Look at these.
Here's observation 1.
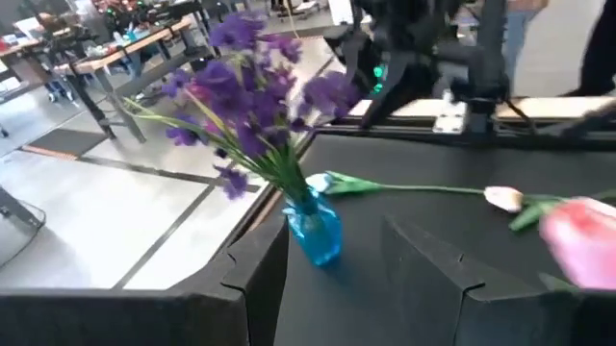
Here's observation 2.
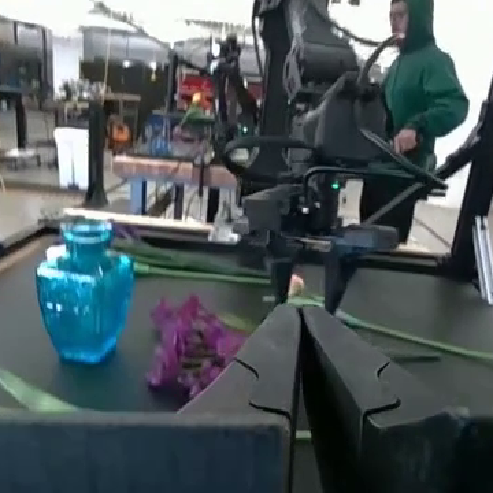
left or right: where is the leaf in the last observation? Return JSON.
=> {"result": "left"}
